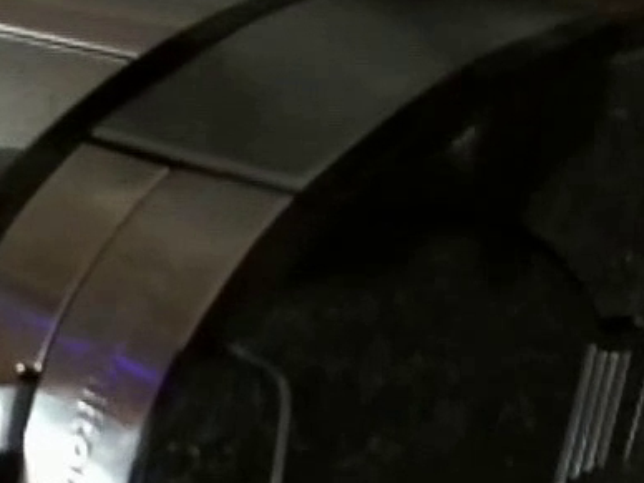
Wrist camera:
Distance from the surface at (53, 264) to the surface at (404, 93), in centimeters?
My estimate is 6.2 centimeters.
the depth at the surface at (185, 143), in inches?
Somewhere near 8.0 inches.
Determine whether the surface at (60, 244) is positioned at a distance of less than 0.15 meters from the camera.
no
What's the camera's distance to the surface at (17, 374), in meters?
Estimated at 0.188 meters.
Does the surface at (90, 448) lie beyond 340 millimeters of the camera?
no
